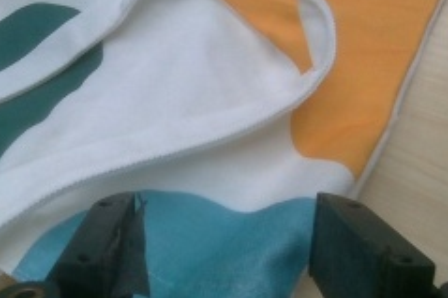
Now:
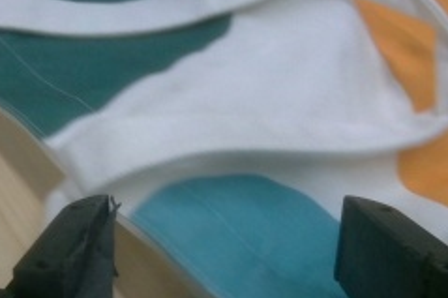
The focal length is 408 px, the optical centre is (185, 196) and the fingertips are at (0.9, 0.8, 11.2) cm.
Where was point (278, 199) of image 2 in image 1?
[166, 208]
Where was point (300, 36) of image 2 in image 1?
[167, 43]
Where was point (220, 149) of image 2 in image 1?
[78, 180]
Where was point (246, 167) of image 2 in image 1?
[125, 187]
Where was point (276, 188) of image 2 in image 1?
[164, 197]
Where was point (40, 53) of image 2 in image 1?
out of view
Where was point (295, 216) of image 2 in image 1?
[186, 219]
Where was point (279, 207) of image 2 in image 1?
[168, 215]
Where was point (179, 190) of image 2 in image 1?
[60, 231]
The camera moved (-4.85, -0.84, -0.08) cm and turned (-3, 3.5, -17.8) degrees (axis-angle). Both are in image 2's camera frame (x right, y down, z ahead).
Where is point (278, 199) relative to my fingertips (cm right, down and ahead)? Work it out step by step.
Same point in image 1: (166, 208)
Lens distortion: small
Without the rotation = (166, 208) rotated by (3, -3.5, 17.8) degrees = (142, 177)
Parallax in x = 142 − 278 = -136 px
Pixels from centre = 142 − 185 = -43 px
Depth = (focal length × move right − pixels from centre × move ahead) ÷ parallax = (408 × (-4.85) − (-43) × (-0.08)) ÷ (-136) = (-1978.8 − 3.44) ÷ (-136) = -1982.24 ÷ (-136) = 14.6 cm
Right of the camera = (x − centre x) × depth ÷ focal length = (278 − 185) × 14.6 ÷ 408 = 3.3 cm
Down from the camera = (y − centre y) × depth ÷ focal length = (199 − 196) × 14.6 ÷ 408 = 0.1 cm
From the fingertips = (right, down, depth) − fingertips = (3.3, 0.1, 14.6) − (0.9, 0.8, 11.2) = (2.4, -0.7, 3.4) cm
If I closed now, would that point be between the fingertips? no
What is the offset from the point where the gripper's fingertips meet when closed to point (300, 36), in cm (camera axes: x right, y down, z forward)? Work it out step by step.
Same point in image 1: (167, 43)
Lens distortion: small
Without the rotation = (167, 43) rotated by (3, -3.5, 17.8) degrees = (194, 16)
Parallax in x = 194 − 300 = -106 px
Pixels from centre = 194 − 185 = 9 px
Depth = (focal length × move right − pixels from centre × move ahead) ÷ parallax = (408 × (-4.85) − 9 × (-0.08)) ÷ (-106) = (-1978.8 − (-0.72)) ÷ (-106) = -1978.08 ÷ (-106) = 18.7 cm
Right of the camera = (x − centre x) × depth ÷ focal length = (300 − 185) × 18.7 ÷ 408 = 5.3 cm
Down from the camera = (y − centre y) × depth ÷ focal length = (36 − 196) × 18.7 ÷ 408 = -7.3 cm
From the fingertips = (right, down, depth) − fingertips = (5.3, -7.3, 18.7) − (0.9, 0.8, 11.2) = (4.4, -8.1, 7.5) cm
If I closed now, would that point be between the fingertips? no
